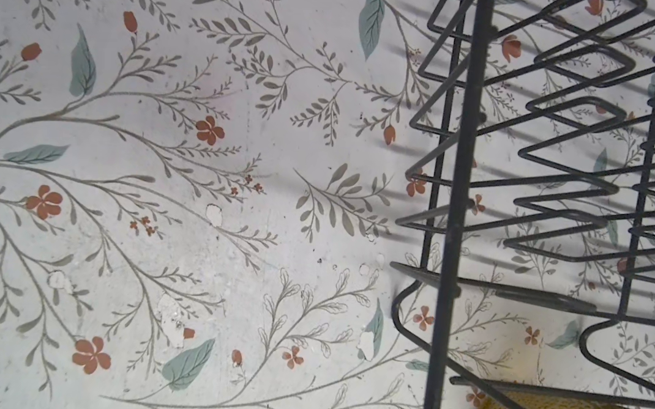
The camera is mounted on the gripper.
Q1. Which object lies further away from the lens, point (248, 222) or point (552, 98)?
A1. Point (552, 98).

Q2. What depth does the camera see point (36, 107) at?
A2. Roughly 7.2 in.

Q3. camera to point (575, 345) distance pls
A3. Roughly 11.3 in.

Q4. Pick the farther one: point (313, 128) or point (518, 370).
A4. Point (518, 370).

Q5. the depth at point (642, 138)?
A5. Roughly 12.3 in.

